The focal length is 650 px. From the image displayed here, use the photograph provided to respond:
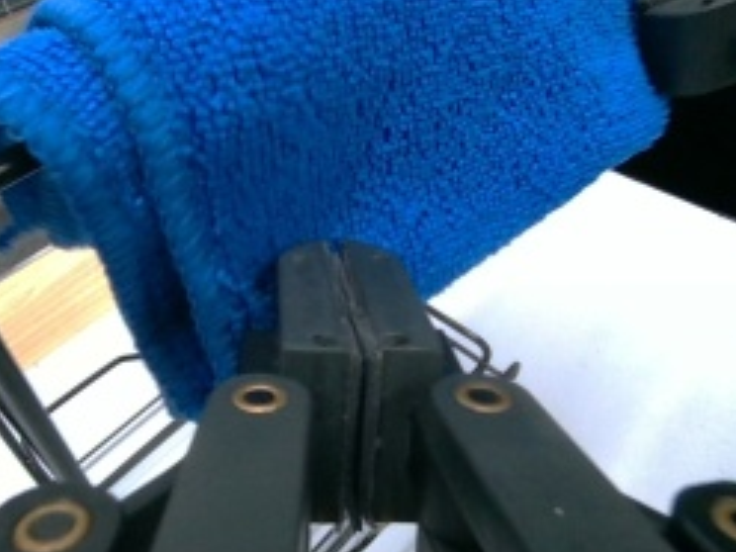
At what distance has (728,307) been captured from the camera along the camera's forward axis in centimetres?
43.2

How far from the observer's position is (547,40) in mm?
147

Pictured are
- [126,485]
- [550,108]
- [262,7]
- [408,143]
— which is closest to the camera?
[262,7]

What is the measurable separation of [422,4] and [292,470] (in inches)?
3.81

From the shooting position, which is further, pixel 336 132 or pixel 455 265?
pixel 455 265

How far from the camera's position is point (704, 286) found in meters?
0.443

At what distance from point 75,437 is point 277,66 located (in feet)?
0.956

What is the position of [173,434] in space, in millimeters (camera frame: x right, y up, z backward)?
(-104, -85, -334)

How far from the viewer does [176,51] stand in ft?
0.305

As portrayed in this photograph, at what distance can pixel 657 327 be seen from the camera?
0.416m

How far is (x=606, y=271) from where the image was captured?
0.446 m

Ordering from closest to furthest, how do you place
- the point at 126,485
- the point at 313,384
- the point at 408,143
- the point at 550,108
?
1. the point at 313,384
2. the point at 408,143
3. the point at 550,108
4. the point at 126,485

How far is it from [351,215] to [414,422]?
0.050 metres

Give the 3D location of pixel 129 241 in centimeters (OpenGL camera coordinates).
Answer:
(-3.8, 0.5, -9.7)

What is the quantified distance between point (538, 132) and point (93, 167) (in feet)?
0.326

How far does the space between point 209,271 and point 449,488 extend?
0.048 metres

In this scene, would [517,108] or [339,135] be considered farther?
[517,108]

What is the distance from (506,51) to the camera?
139 mm

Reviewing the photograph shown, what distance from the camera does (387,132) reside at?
12.4 centimetres

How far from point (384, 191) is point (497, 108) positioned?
3.3cm

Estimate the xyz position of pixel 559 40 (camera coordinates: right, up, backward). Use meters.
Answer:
(0.042, 0.053, -0.149)

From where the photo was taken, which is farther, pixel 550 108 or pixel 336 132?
pixel 550 108

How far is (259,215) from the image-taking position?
97 millimetres
